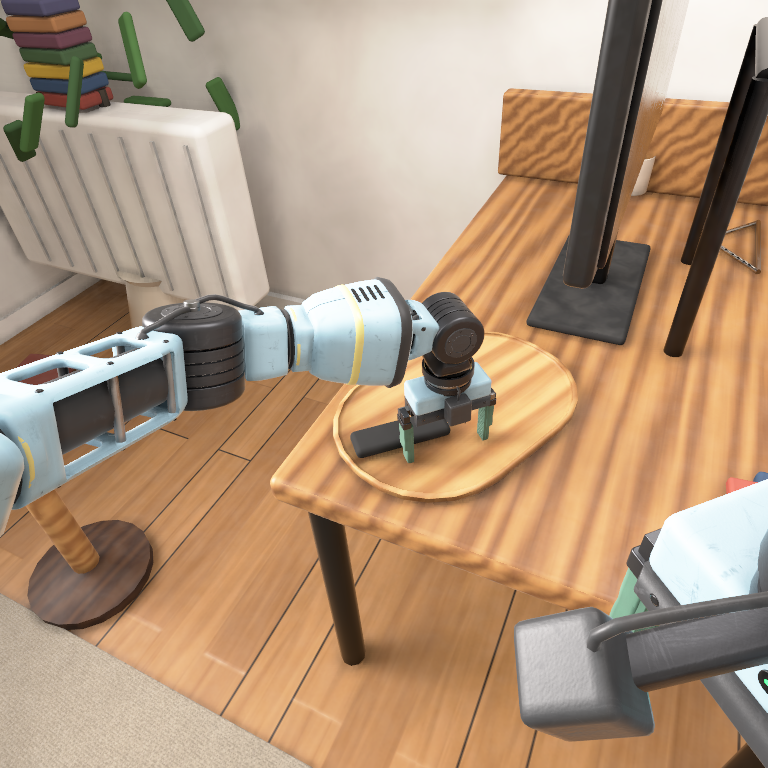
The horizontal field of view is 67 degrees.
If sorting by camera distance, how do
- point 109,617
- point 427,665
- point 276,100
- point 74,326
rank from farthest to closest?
point 74,326
point 276,100
point 109,617
point 427,665

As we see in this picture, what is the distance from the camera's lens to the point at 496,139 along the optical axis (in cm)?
170.0

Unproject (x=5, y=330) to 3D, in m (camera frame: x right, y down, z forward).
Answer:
(-1.616, -0.228, 2.486)

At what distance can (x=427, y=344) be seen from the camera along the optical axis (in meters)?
0.698

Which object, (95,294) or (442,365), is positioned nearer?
(442,365)

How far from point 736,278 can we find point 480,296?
1.726 ft

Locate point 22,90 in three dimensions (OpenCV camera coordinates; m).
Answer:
(-1.445, -1.173, 2.328)

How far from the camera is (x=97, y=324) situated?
8.401 feet

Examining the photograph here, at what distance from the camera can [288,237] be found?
2281mm

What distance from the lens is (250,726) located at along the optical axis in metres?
1.298

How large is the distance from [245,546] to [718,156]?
4.813 feet

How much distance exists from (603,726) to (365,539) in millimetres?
1569

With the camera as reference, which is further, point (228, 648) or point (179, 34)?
point (179, 34)

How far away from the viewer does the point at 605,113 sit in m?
0.646

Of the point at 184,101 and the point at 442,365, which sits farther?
the point at 184,101

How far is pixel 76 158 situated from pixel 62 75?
0.836 feet

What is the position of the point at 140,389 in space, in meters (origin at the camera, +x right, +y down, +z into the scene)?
(-0.207, 0.005, 0.495)

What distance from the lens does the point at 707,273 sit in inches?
35.75

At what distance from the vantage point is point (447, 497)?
2.627ft

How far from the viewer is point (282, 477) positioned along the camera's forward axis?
860mm

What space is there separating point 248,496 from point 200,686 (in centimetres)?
55.7

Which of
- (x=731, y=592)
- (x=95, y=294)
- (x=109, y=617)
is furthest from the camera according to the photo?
(x=95, y=294)

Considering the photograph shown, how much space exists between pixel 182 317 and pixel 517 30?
1.383 meters
